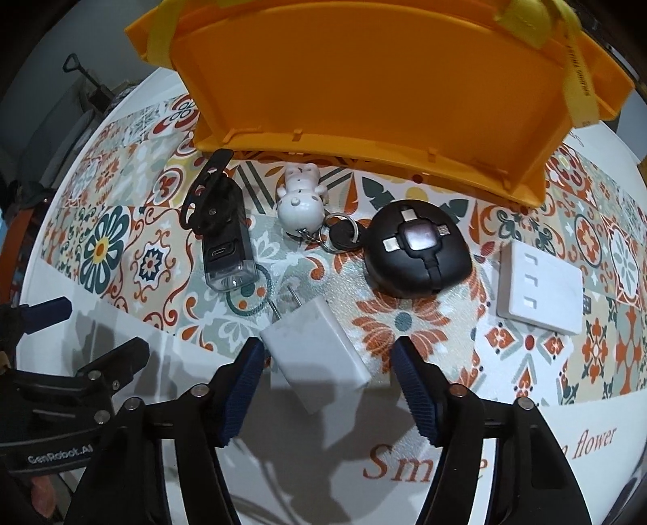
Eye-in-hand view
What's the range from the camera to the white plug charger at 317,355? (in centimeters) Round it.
11 cm
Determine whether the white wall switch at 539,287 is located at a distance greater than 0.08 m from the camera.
yes
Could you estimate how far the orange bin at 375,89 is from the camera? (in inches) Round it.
4 in
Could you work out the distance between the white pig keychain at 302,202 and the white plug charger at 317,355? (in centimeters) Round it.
8 cm
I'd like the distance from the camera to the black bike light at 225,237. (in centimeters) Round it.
13 cm
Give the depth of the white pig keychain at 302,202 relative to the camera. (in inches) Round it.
5 in
